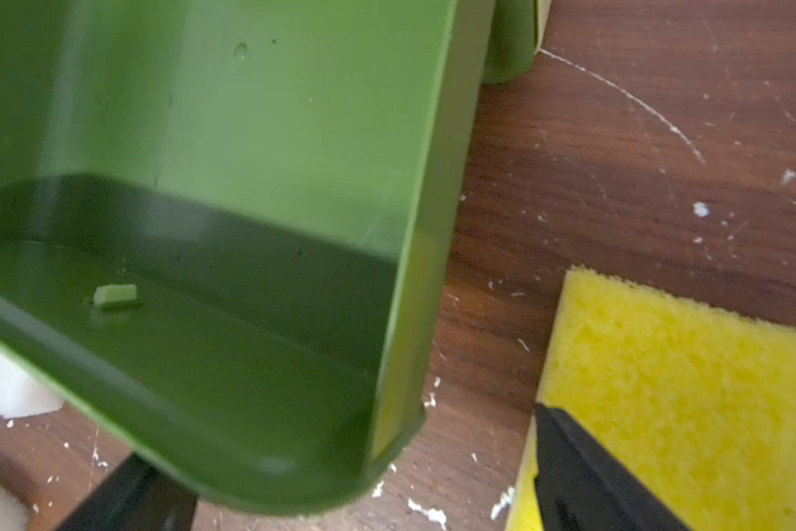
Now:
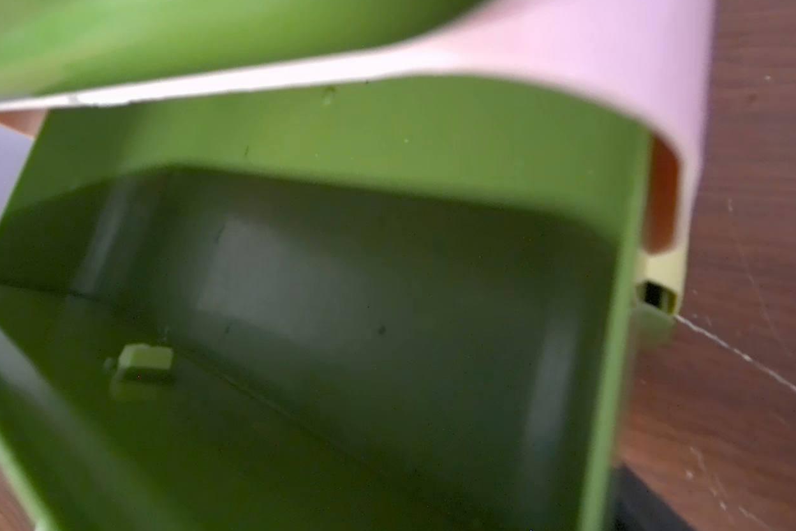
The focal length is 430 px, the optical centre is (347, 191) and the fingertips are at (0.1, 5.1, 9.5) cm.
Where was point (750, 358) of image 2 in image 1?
[584, 69]
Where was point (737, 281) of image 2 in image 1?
[583, 22]
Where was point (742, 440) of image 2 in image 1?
[572, 119]
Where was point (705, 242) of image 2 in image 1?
[567, 0]
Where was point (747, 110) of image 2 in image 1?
out of view
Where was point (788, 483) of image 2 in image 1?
[594, 137]
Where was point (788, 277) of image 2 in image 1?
[614, 17]
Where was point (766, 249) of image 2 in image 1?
[604, 1]
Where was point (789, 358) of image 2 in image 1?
[607, 65]
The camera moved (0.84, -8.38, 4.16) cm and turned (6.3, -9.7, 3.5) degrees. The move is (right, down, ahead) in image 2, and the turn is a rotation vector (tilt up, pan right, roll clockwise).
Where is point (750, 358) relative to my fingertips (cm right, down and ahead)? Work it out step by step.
In image 1: (584, 69)
Lens distortion: small
With the camera's turn undone = (584, 69) rotated by (-6.3, 9.7, -3.5) degrees = (673, 90)
Disparity in y = 90 - 358 = -268 px
Pixels from centre = 90 - 191 = -101 px
Depth = (focal length * move down - pixels from centre * move ahead) / disparity = (430 * (-8.38) - (-101) * 4.16) / (-268) = (-3603.4 - (-420.16)) / (-268) = -3183.24 / (-268) = 11.9 cm
Right of the camera ≈ 11.2 cm
Down from the camera ≈ 4.4 cm
From the fingertips = (right, down, depth) - fingertips = (11.2, 4.4, 11.9) - (0.1, 5.1, 9.5) = (11.1, -0.7, 2.4) cm
Between the fingers? no
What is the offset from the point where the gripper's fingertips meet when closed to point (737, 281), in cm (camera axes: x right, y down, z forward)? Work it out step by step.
In image 1: (583, 22)
Lens distortion: small, but non-square pixels can throw off triangulation
Estimated depth ≈ 13.6 cm
Right of the camera ≈ 12.3 cm
Down from the camera ≈ 2.7 cm
From the fingertips = (right, down, depth) - fingertips = (12.3, 2.7, 13.6) - (0.1, 5.1, 9.5) = (12.2, -2.4, 4.1) cm
Between the fingers? no
